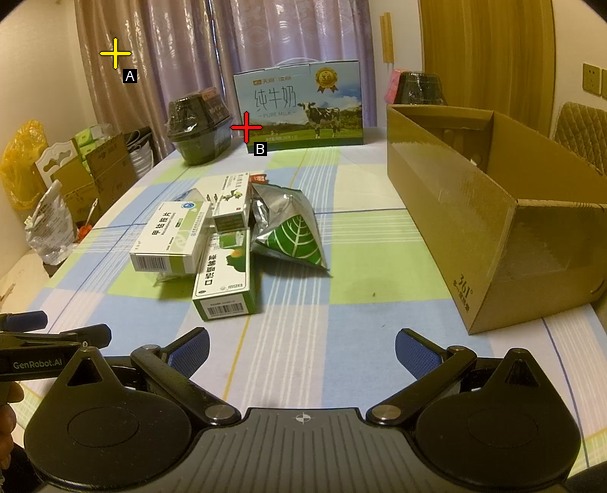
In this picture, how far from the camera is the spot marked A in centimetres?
112.0 cm

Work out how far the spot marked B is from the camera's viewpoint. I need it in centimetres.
59.0 cm

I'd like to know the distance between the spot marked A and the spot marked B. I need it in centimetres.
154.9 cm

